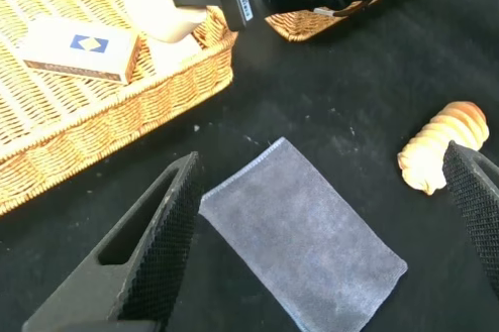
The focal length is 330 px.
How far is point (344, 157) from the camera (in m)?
0.363
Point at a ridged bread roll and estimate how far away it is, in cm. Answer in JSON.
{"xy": [459, 124], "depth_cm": 37.7}
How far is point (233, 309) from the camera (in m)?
0.273
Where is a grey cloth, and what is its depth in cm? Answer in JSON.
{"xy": [310, 249], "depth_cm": 29.6}
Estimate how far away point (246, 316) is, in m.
0.272
